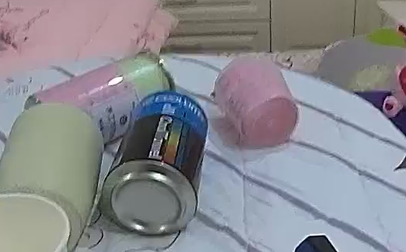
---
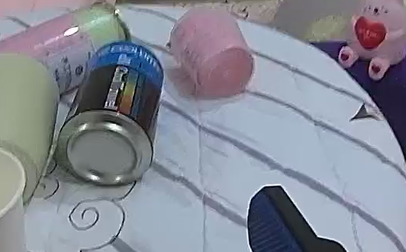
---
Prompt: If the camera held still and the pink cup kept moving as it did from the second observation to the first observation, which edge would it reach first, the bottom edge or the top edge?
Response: the bottom edge

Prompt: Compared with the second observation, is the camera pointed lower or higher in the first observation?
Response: higher

